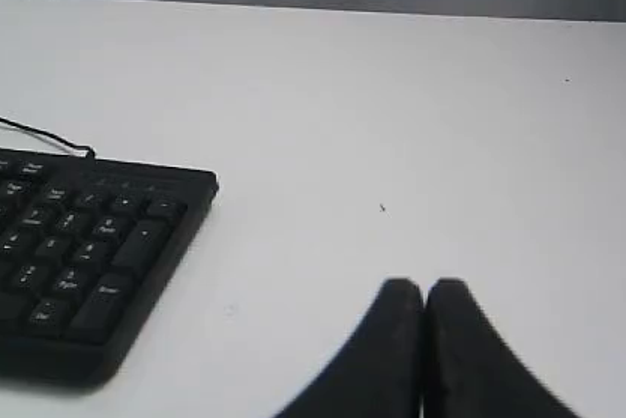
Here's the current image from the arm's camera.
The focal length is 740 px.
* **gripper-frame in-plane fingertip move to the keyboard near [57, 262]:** left 0.163 m, down 0.089 m
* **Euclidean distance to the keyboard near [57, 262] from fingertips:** 0.278 m
